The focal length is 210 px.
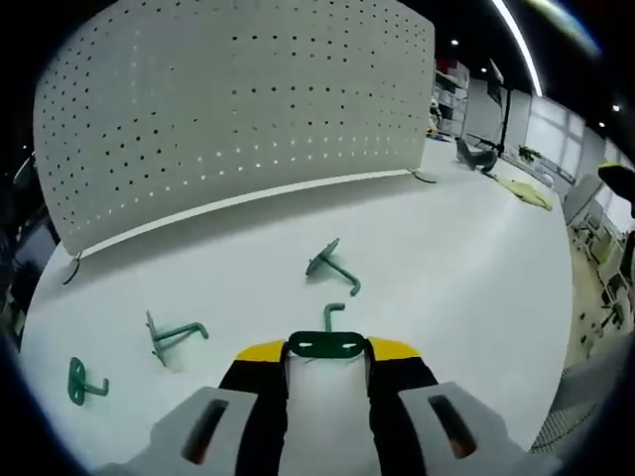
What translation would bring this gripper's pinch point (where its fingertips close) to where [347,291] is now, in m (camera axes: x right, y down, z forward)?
(0.022, -0.013, 0.038)

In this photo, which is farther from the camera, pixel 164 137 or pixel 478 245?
pixel 478 245

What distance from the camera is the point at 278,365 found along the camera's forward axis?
7.7cm

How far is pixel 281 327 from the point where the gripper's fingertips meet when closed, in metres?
0.029

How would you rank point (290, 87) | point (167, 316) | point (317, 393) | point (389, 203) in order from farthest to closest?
1. point (389, 203)
2. point (290, 87)
3. point (167, 316)
4. point (317, 393)

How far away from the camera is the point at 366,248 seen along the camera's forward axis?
0.672 ft

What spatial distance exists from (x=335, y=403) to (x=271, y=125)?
0.955 feet

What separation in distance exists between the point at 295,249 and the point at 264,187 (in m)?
0.132

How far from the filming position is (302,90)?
22.2cm

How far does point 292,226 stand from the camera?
23.1cm

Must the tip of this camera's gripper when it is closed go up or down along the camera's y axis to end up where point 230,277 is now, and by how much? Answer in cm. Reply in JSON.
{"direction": "up", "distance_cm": 2.1}

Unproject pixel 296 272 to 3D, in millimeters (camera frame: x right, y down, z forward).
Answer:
(-23, 25, 177)

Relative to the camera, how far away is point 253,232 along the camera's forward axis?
22.1 cm

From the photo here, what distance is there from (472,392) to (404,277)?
117 millimetres

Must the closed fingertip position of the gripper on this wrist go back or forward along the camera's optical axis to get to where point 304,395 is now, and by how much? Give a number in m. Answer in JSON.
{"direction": "back", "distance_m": 0.027}

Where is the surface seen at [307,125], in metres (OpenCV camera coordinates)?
(-0.021, -0.163, 0.257)

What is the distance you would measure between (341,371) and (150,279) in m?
0.195

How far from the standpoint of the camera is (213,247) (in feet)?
0.651

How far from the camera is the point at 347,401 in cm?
9.5

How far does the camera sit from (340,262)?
188 millimetres

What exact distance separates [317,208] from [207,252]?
0.144m

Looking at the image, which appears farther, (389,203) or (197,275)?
(389,203)

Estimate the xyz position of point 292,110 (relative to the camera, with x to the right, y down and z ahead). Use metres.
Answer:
(-0.040, -0.175, 0.234)

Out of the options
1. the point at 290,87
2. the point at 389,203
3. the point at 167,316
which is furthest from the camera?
the point at 389,203

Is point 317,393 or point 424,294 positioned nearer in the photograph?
point 317,393

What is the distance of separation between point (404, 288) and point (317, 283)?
0.241 ft

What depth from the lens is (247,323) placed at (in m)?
0.135
